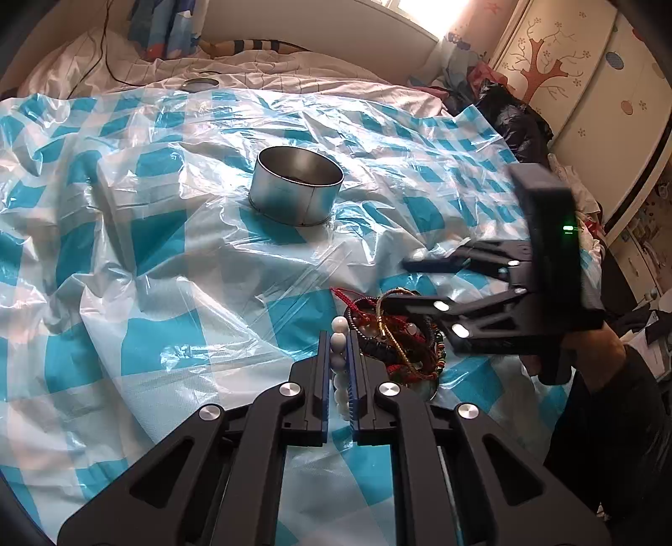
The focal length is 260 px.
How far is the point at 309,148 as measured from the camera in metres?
0.38

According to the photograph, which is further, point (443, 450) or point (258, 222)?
point (258, 222)

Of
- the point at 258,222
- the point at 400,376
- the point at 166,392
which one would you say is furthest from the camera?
the point at 258,222

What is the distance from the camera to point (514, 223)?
48.8 cm

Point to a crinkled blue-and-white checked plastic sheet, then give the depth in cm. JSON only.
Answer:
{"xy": [160, 251], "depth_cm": 18.4}

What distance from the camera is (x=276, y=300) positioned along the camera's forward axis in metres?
0.19

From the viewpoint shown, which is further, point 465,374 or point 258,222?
point 258,222

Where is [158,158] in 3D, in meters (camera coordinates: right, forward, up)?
(-0.194, 0.217, 0.128)

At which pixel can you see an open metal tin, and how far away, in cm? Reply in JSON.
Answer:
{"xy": [296, 189], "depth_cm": 23.2}

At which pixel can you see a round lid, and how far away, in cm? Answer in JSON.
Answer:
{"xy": [201, 84], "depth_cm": 46.1}

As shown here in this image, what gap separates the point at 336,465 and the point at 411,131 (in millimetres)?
751

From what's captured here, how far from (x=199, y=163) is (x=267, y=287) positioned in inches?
7.06

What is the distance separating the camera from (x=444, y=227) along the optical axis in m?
0.34

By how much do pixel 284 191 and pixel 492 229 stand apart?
374 mm

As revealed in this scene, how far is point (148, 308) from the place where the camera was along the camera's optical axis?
0.513 ft

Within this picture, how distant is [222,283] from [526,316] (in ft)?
0.70

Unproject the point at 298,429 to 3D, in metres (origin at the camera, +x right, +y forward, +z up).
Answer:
(-0.010, 0.066, -0.046)

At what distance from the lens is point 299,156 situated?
0.29 metres

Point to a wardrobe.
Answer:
(588, 84)

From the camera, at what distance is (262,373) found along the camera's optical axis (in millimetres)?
145

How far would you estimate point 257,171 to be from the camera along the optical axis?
0.776 ft

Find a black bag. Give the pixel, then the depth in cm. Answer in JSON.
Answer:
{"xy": [511, 121], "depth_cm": 69.2}

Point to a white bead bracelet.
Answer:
(339, 336)
